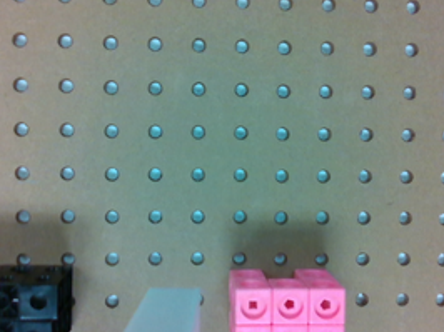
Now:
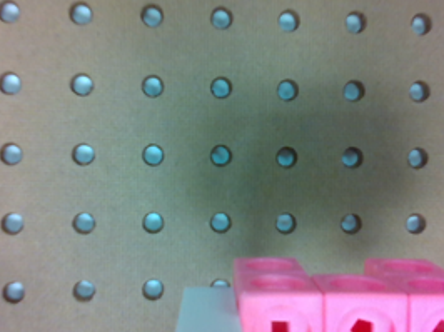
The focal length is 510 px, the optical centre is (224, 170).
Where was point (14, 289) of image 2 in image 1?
[112, 299]
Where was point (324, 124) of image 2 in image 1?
[305, 197]
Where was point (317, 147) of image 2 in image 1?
[300, 211]
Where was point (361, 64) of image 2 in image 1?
[328, 159]
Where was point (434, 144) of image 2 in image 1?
[375, 209]
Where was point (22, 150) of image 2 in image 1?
[118, 215]
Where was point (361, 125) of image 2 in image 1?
[328, 198]
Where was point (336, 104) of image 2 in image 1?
[312, 184]
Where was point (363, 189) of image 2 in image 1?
[329, 237]
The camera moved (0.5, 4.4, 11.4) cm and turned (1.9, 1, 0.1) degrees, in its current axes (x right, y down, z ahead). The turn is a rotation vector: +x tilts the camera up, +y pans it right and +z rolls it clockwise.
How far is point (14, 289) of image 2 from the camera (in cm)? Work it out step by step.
Match in image 1: (112, 299)
Lens distortion: small
With the camera's turn undone = (112, 299) rotated by (-1.9, -1, -0.1) degrees = (102, 318)
Shift in x = 102 − 14 = 88 px
Pixels from centre = 102 − 224 = -122 px
Depth = (focal length × move right − pixels from centre × move ahead) ÷ shift = (510 × 0.5 − (-122) × 11.4) ÷ 88 = (255 − (-1390.8)) ÷ 88 = 1645.8 ÷ 88 = 18.7 cm
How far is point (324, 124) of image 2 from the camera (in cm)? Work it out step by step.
Match in image 1: (305, 197)
Lens distortion: small
With the camera's turn undone = (305, 197) rotated by (-1.9, -1, -0.1) degrees = (296, 214)
Shift in y = 214 − 124 = 90 px
Pixels from centre = 214 − 170 = 44 px
Depth = (focal length × move down − pixels from centre × move ahead) ÷ shift = (510 × 4.4 − 44 × 11.4) ÷ 90 = (2244 − 501.6) ÷ 90 = 1742.4 ÷ 90 = 19.4 cm
